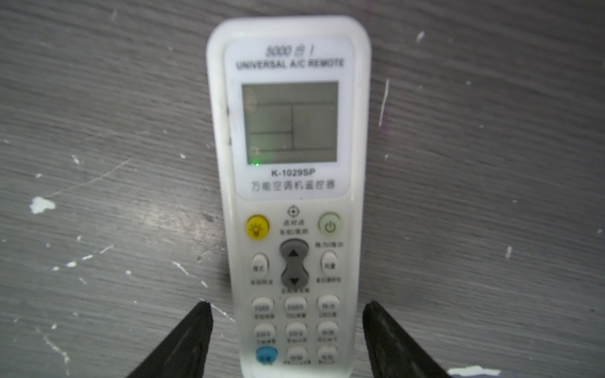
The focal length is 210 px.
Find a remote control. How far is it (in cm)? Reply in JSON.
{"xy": [288, 67], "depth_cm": 6.3}
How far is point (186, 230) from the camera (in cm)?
9.8
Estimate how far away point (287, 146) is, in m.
0.069
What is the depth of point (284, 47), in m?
0.062
